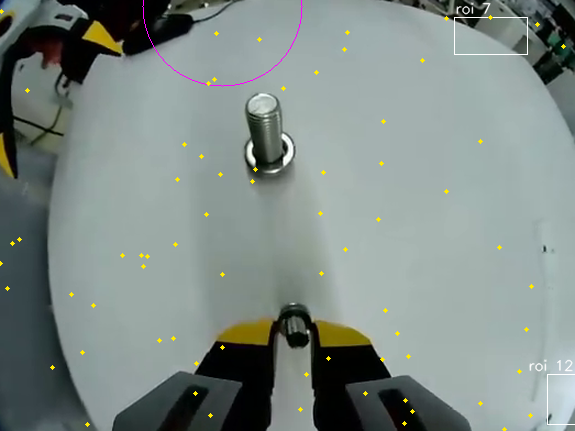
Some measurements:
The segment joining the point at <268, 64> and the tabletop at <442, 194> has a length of 210 mm.
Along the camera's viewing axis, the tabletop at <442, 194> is 172 mm out.
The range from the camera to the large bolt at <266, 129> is 119 mm.
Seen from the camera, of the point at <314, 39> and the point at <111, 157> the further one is the point at <314, 39>.
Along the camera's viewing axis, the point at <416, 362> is 136 mm out.
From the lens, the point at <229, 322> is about 146 mm away.
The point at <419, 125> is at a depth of 189 mm.
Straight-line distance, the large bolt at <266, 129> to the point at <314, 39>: 198 mm.
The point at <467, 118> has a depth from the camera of 198 mm.
